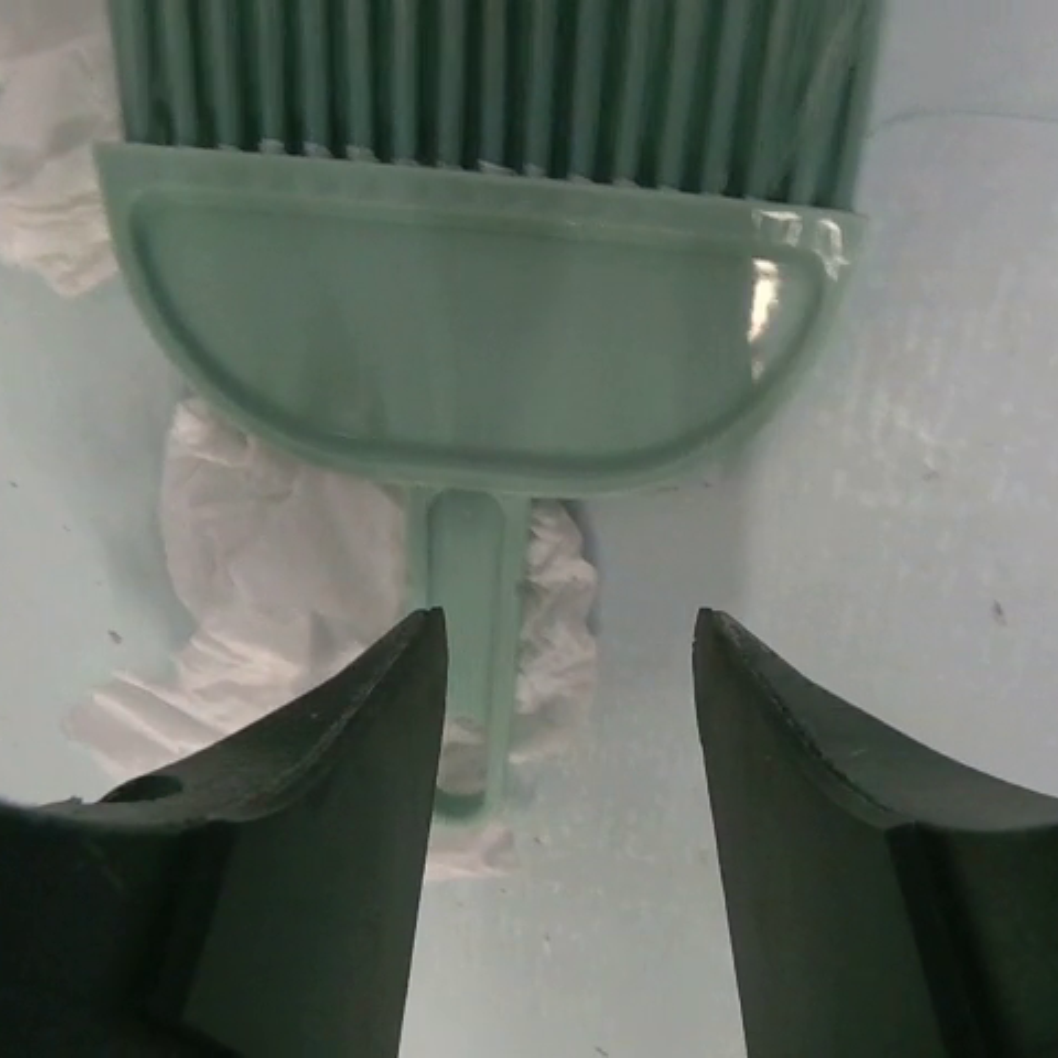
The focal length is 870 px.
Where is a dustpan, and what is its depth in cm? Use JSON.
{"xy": [494, 340], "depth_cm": 14.6}
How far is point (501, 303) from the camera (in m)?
0.14
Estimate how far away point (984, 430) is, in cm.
15.3
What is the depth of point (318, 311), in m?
0.15
